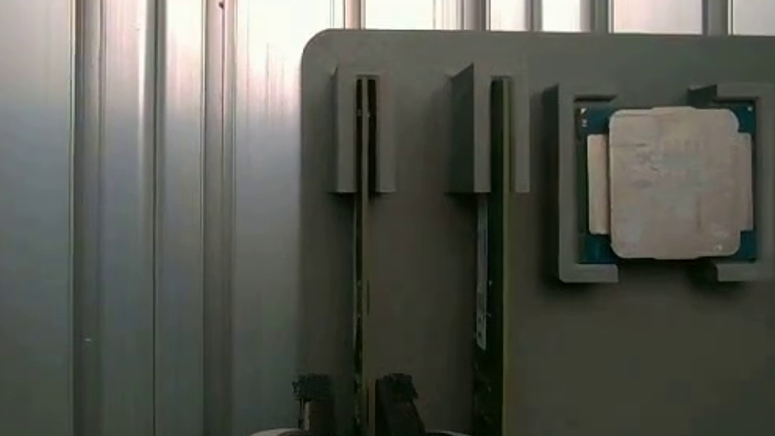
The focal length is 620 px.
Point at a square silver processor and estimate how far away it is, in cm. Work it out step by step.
Location: (678, 167)
Edge pixels: (589, 183), (752, 183)
Size in pixels = 752 - 589 = 163 px
Real size: about 4.8 cm
Distance = focal length * real size / size in pixels = 620 * 4.8 / 163 = 18.3 cm
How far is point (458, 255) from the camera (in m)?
0.185
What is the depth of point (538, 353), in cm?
18.5
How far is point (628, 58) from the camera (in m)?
0.188
